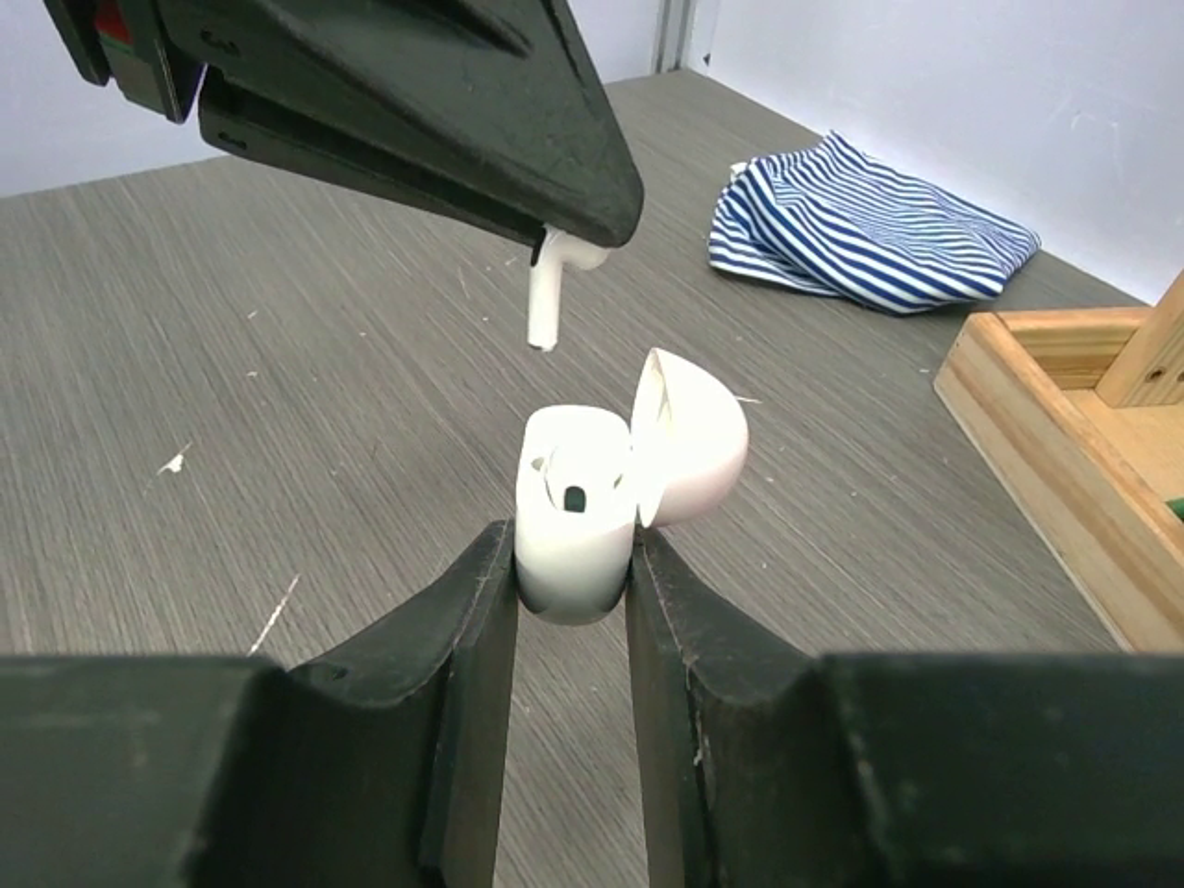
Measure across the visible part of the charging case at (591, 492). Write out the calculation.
True span ~ 4.8 cm
Edge pixels: (516, 568), (709, 375)
Apparent span = sqrt((709 - 516)**2 + (568 - 375)**2) = 273 px
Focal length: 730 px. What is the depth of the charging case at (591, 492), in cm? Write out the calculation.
Depth = focal length * true span / apparent span = 730 * 4.8 / 273 = 12.8 cm
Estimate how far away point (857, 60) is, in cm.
65.5
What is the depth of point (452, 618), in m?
0.09
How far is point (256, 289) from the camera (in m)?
0.45
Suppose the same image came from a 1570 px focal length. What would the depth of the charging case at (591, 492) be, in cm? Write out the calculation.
Depth = focal length * true span / apparent span = 1570 * 4.8 / 273 = 27.6 cm
